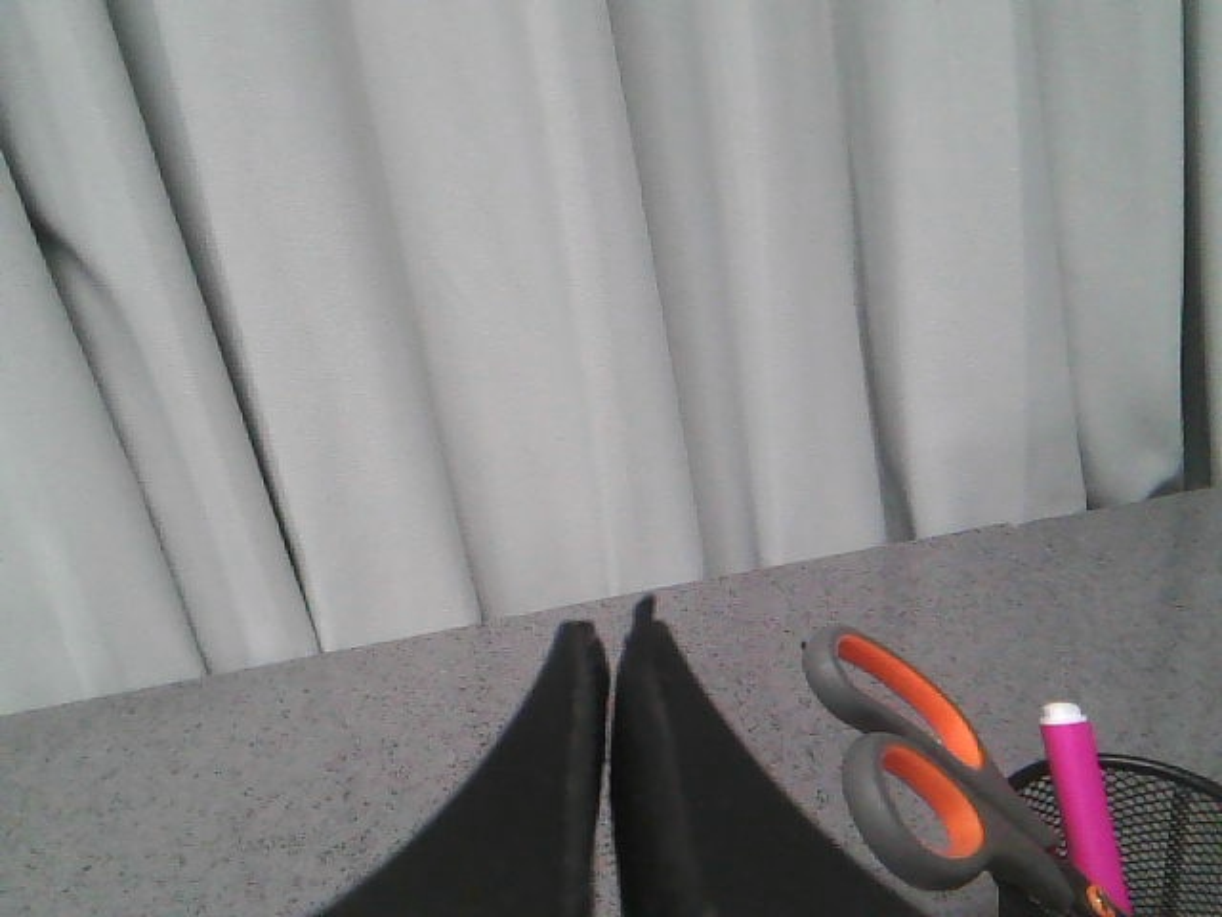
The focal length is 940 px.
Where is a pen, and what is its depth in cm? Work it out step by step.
Pixel: (1077, 803)
Edge pixels: (1060, 814), (1108, 804)
Size in the image = √((1108 - 1060)² + (814 - 804)²) = 49 px
Actual size ≈ 1.5 cm
Depth = focal length × actual size / size in the image = 940 × 1.5 / 49 = 28.8 cm
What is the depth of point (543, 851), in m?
0.07
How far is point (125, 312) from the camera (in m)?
0.53
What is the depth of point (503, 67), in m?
0.55
